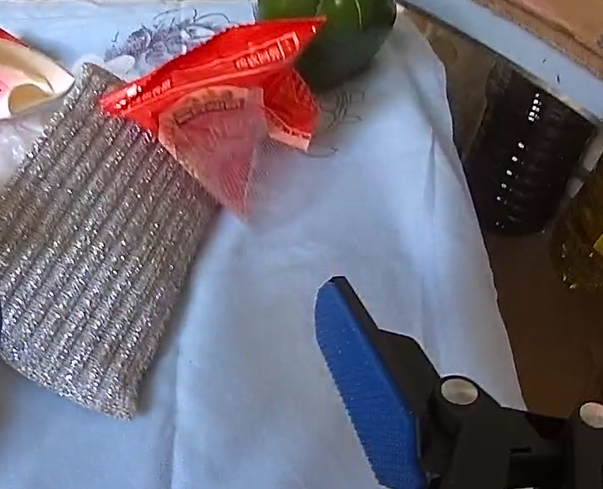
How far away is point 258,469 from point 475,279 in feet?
0.40

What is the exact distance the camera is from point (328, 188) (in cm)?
24.9

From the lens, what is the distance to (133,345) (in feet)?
0.59

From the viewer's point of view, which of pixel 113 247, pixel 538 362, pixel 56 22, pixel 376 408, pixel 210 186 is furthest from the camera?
pixel 538 362

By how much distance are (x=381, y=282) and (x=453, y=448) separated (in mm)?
148

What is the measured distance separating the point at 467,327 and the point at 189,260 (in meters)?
0.12

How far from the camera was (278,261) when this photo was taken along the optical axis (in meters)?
0.22

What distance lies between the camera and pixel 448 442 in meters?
0.08

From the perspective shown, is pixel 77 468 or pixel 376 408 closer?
pixel 376 408

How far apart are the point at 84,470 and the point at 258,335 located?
8.2 centimetres

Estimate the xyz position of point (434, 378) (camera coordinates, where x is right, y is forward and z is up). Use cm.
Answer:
(2.5, 9.1, -2.5)

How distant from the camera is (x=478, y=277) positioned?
22.5cm

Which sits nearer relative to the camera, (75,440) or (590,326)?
(75,440)

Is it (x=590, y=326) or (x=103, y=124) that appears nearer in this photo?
(x=103, y=124)

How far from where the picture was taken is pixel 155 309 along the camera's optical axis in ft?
0.62

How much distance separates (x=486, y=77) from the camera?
0.65m

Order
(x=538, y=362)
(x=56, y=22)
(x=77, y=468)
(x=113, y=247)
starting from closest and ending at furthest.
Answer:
(x=77, y=468), (x=113, y=247), (x=56, y=22), (x=538, y=362)

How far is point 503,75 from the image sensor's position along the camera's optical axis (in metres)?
0.61

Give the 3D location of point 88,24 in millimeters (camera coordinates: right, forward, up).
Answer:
(-134, 293, 142)

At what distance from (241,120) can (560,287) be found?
65.2cm

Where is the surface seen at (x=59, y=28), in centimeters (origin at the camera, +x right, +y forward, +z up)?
(-15.4, 28.9, 14.0)

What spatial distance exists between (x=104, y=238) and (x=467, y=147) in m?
0.64

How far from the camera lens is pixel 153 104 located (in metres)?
0.18
